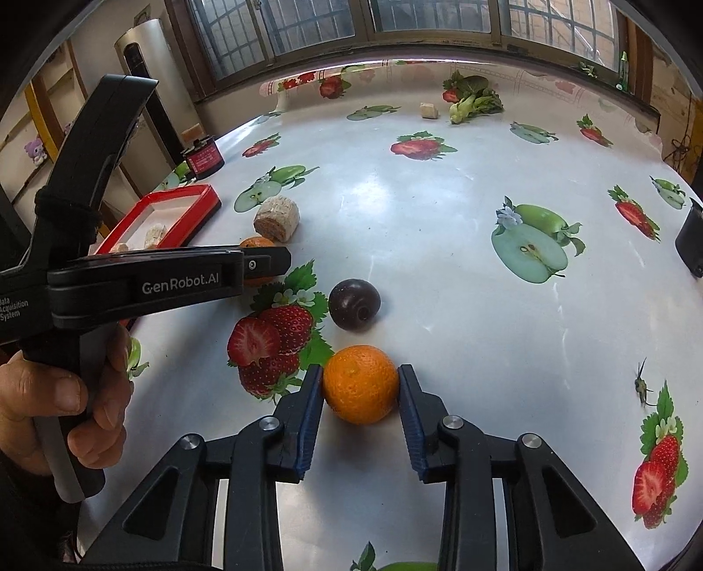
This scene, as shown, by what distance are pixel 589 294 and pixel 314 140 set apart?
0.37 meters

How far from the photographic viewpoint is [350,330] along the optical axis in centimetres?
14.9

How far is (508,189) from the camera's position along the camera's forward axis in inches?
7.84

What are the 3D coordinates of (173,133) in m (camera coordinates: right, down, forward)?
(-1.248, -1.137, 1.230)

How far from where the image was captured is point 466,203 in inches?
7.66

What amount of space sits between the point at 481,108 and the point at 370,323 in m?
0.40

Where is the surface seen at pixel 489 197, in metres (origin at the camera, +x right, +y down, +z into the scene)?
(0.109, -0.088, 0.196)

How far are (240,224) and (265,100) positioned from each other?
1644mm

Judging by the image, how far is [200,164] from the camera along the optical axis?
13.13 inches

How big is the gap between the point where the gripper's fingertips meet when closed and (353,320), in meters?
0.03

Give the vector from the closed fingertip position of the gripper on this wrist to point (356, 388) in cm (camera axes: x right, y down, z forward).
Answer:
(-0.2, -0.3, -2.8)

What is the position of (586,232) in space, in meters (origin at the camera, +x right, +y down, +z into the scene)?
(0.187, -0.058, 0.158)

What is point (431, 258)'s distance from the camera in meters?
0.17

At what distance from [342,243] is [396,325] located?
0.255 ft

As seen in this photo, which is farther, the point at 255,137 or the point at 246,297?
the point at 255,137

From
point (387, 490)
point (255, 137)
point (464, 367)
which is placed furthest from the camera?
point (255, 137)

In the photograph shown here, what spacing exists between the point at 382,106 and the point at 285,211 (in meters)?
0.37

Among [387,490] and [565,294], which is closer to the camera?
[387,490]

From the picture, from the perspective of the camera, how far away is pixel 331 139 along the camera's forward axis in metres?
0.32

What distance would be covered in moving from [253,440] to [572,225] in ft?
0.82

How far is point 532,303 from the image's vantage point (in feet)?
0.45

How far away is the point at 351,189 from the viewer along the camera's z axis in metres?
0.23

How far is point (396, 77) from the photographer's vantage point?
1.267 ft

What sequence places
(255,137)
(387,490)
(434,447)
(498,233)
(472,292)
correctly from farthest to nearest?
(255,137), (498,233), (472,292), (387,490), (434,447)

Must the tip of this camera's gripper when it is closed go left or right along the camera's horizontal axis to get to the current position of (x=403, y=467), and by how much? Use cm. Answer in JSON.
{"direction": "right", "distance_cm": 1.9}

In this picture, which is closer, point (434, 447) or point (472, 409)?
point (434, 447)

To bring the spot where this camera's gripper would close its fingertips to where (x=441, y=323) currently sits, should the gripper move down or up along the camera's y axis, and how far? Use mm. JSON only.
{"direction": "up", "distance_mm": 25}
